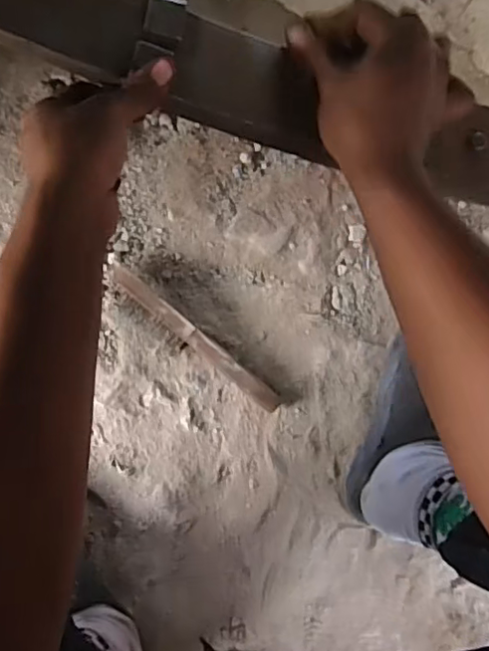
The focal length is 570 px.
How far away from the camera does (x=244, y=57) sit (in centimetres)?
41.1

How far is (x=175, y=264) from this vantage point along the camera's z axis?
639 millimetres

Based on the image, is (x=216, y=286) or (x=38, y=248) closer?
(x=38, y=248)

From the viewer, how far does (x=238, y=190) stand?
0.65 metres

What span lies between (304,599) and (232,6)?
684 mm

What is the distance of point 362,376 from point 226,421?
164mm

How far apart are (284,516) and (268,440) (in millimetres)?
88

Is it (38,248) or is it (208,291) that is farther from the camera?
(208,291)

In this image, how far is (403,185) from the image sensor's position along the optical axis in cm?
36.0

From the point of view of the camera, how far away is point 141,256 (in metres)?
0.63

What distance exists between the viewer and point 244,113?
0.42 m

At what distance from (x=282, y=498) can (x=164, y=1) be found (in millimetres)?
503

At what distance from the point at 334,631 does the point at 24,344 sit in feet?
1.84

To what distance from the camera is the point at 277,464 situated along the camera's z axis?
654 millimetres

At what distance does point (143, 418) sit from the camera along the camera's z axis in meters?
0.63

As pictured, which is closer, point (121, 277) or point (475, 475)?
point (475, 475)

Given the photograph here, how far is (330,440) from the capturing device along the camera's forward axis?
669mm

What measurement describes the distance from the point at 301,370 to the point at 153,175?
0.28 m

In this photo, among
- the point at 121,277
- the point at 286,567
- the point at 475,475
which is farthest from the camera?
the point at 286,567

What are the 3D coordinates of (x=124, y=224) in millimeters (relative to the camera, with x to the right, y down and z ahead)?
(-135, -111, 625)

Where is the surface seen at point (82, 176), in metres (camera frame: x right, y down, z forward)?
(-0.093, -0.083, 0.316)

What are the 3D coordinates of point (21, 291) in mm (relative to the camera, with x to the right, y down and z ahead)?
(-112, -17, 275)

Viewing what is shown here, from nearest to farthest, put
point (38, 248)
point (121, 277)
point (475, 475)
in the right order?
point (38, 248) → point (475, 475) → point (121, 277)
